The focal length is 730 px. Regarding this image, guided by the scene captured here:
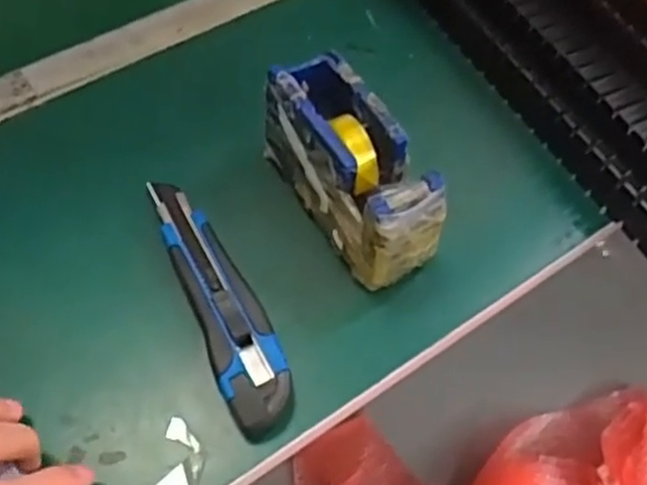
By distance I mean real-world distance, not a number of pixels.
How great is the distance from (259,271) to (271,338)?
52 millimetres

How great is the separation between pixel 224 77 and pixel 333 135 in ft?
0.531

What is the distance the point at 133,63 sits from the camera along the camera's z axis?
0.541 meters

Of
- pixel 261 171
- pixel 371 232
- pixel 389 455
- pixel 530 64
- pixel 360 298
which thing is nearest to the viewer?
pixel 371 232

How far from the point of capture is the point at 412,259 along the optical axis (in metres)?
0.436

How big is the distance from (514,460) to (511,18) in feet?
2.458

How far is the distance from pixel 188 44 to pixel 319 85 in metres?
0.164

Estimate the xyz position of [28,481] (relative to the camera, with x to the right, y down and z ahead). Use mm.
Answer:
(-139, 113, 343)

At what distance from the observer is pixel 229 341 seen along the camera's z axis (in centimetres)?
40.5

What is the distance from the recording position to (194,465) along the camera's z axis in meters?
0.387

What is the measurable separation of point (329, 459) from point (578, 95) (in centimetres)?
74.0

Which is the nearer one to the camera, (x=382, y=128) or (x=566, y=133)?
(x=382, y=128)

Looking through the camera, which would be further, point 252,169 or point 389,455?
point 389,455

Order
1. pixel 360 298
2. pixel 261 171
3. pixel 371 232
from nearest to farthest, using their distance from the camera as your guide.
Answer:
pixel 371 232, pixel 360 298, pixel 261 171

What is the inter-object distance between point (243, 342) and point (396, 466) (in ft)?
2.471

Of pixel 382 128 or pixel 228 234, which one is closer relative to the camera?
pixel 382 128

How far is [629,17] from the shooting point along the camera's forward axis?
566mm

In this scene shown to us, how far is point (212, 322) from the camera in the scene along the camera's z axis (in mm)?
412

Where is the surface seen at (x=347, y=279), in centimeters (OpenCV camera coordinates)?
(1.5, 2.3, 44.8)

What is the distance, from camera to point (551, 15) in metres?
0.579

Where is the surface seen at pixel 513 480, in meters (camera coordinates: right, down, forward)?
(0.278, 0.349, 1.064)

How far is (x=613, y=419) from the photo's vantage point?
3.743ft

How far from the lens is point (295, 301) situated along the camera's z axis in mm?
444
